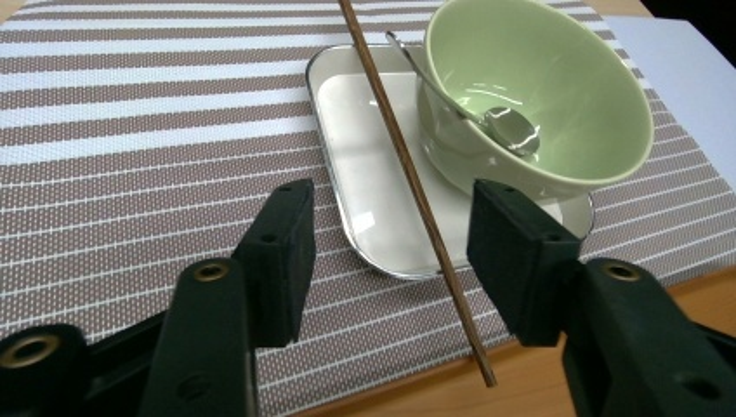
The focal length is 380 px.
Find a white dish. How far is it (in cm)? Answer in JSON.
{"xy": [382, 221], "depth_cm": 20.0}
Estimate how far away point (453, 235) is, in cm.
20.6
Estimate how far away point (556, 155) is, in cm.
22.7
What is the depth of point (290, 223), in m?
0.09
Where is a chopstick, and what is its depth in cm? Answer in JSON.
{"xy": [372, 72], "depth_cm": 21.8}
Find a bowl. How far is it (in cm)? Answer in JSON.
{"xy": [514, 56], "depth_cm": 22.7}
